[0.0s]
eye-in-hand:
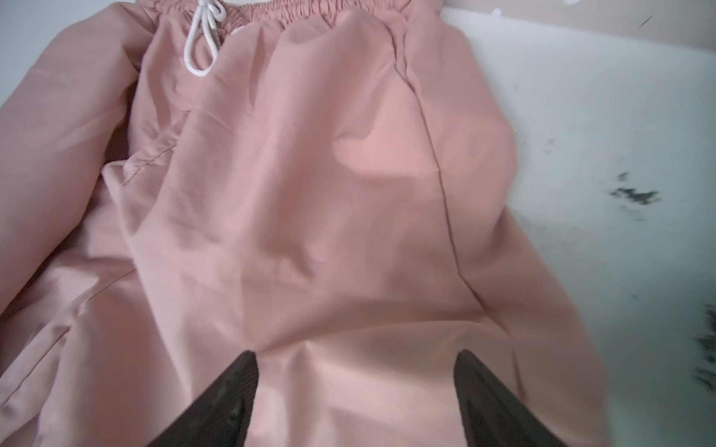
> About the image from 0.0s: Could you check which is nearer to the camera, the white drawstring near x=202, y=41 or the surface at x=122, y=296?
the surface at x=122, y=296
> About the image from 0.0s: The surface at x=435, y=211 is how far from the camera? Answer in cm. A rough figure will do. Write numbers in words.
seventeen centimetres
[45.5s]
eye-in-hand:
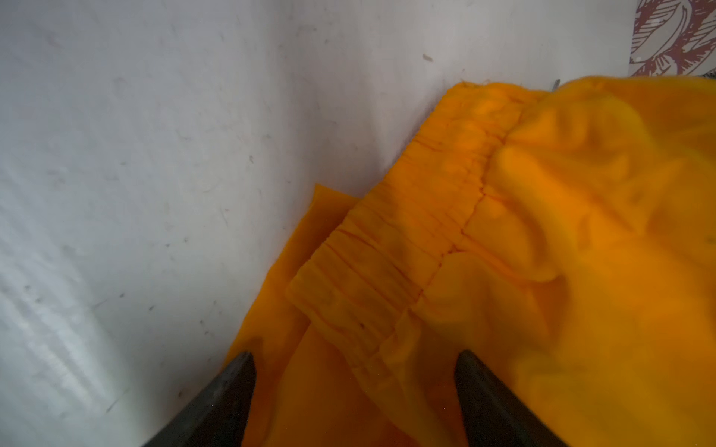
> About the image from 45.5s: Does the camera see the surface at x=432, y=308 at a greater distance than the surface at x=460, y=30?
no
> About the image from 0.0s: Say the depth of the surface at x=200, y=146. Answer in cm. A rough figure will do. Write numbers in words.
eighteen centimetres
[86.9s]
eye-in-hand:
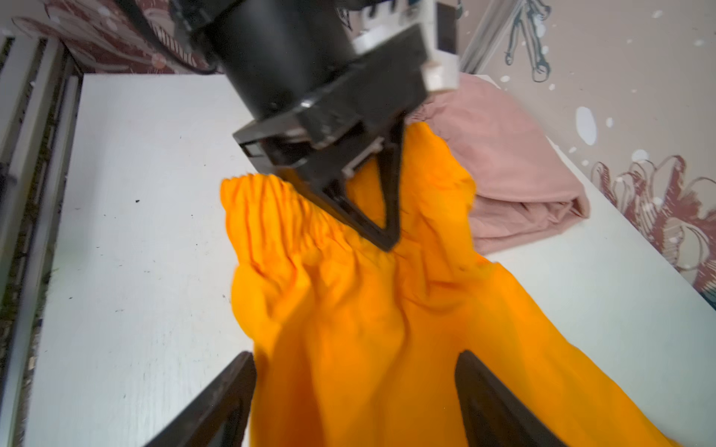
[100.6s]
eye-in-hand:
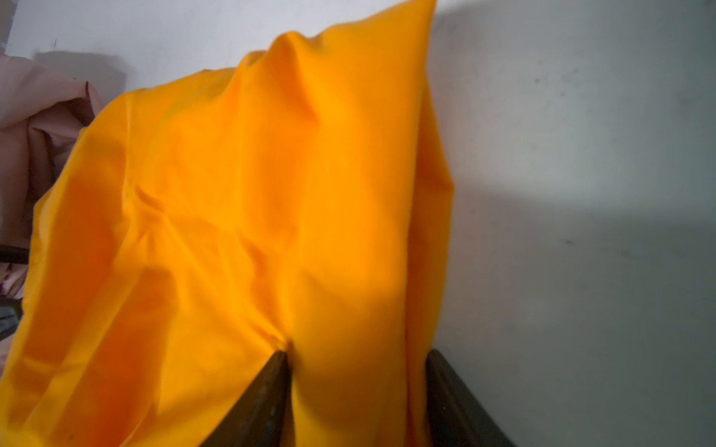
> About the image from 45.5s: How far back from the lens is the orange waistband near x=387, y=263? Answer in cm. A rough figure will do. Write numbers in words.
ten centimetres
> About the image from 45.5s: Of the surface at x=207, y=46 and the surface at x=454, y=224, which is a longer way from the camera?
the surface at x=454, y=224
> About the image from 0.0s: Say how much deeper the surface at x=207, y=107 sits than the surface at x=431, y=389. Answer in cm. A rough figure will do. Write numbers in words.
six centimetres
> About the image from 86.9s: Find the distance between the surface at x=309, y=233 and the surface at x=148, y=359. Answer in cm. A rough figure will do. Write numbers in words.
seventeen centimetres
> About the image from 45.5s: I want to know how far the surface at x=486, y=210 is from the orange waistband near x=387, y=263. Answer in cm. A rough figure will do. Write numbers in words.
four centimetres
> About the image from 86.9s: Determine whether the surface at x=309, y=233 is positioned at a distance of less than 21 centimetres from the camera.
yes
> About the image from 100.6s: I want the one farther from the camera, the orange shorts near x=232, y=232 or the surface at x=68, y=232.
the surface at x=68, y=232
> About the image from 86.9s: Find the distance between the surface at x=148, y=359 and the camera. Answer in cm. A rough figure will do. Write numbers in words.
eighteen centimetres
